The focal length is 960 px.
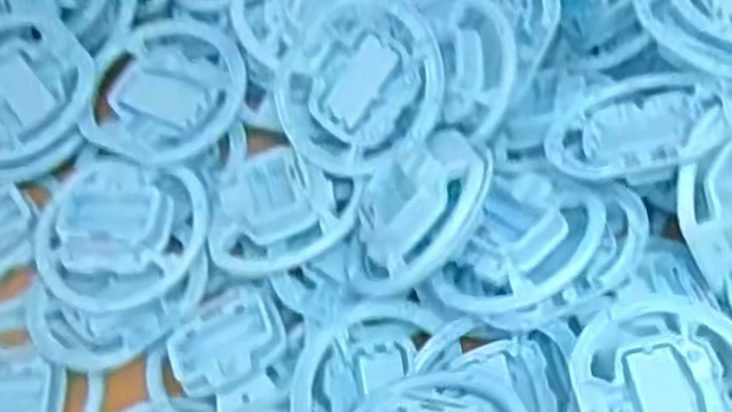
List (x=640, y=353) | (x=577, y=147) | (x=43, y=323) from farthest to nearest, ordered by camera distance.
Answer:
(x=43, y=323) > (x=577, y=147) > (x=640, y=353)

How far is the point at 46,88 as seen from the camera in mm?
650

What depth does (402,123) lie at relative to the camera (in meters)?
0.57

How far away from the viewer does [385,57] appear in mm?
575

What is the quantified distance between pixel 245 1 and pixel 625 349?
1.068 feet

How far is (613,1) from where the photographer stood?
615 millimetres

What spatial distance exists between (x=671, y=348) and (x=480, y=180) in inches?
5.16

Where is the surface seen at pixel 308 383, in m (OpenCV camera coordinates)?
(-0.029, 0.093, 0.500)

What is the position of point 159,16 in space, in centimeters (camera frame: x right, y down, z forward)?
(-13.6, -12.6, 67.0)

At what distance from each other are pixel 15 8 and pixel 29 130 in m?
0.10

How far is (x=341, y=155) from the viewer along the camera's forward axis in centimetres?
58.1

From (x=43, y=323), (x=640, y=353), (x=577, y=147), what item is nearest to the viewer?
(x=640, y=353)

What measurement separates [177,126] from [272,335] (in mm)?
160

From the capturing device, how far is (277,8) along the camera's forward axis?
0.61 metres

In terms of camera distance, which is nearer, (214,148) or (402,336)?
(402,336)

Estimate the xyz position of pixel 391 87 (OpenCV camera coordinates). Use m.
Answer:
(0.016, -0.070, 0.578)

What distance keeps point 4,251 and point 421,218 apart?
27.1 centimetres

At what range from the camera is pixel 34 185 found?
64.5 cm

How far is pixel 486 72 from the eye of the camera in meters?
0.56

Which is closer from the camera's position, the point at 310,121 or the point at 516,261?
the point at 516,261

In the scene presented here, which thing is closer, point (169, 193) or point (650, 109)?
point (650, 109)

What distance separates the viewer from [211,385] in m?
0.53

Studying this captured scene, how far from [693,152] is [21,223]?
1.333ft
